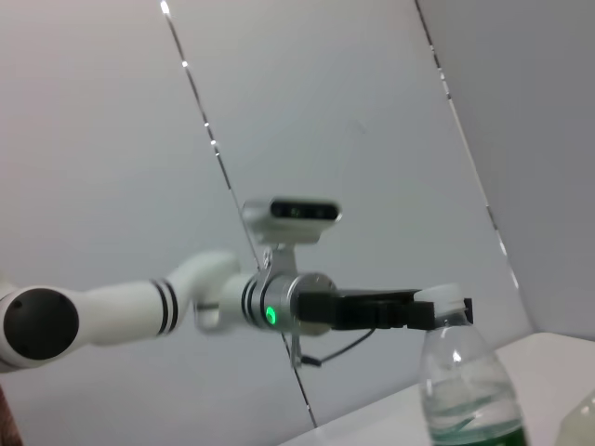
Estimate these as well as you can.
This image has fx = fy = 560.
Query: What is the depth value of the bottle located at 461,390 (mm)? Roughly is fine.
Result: about 423 mm
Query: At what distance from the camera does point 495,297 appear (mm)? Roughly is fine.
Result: about 957 mm
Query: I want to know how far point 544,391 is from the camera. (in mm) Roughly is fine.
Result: about 727 mm
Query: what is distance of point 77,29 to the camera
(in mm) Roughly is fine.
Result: about 863 mm
